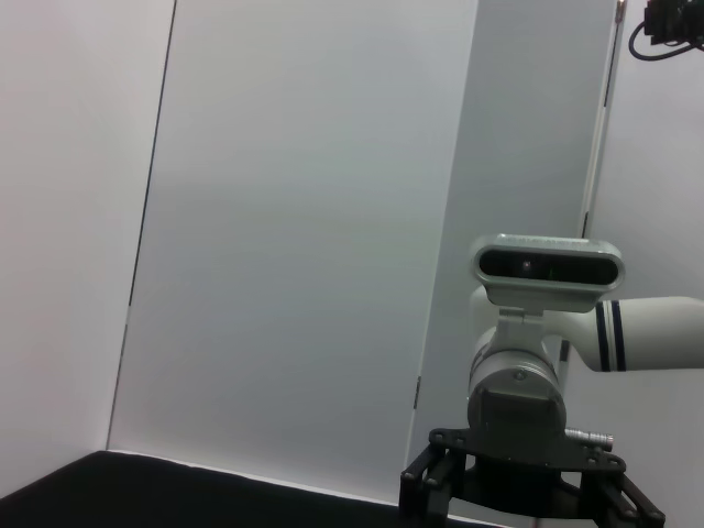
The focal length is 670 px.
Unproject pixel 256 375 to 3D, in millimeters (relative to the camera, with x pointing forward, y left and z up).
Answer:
(864, 114, -140)

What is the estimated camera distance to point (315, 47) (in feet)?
2.64

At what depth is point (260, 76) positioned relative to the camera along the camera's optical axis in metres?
0.82

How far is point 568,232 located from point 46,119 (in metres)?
0.59

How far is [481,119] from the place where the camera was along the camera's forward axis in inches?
32.44

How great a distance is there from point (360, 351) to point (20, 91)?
47.2 cm

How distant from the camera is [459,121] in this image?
0.81m

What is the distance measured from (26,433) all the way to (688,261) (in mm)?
787

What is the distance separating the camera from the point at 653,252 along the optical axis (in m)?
0.82

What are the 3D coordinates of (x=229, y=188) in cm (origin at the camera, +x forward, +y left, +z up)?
(83.8, 14.4, 9.9)

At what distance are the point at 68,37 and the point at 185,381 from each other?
43.8cm

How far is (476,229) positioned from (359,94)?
21.9cm

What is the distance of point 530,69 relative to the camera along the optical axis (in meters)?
0.82

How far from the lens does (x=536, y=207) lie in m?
0.83

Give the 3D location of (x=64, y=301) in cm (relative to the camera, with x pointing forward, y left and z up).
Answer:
(74.6, 31.0, -3.8)

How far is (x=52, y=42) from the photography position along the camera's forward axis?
0.62 m

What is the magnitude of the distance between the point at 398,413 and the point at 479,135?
1.181 ft

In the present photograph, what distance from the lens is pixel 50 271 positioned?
0.71 m
